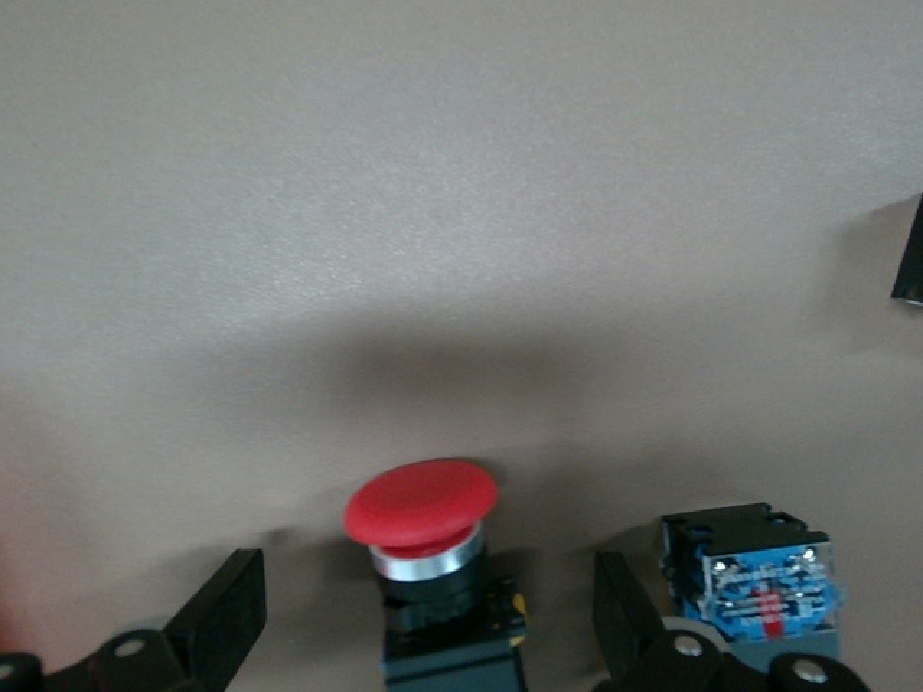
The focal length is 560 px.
Q1. Find the offset of the red-capped button at pixel (421, 512) from the fingertip point, expressed in the gripper frame. I need it in millimetres. Answer in a sentence.
A1. To touch the red-capped button at pixel (421, 512), the robot must shift its gripper 1 millimeter to the left, 23 millimeters up and 20 millimeters back.

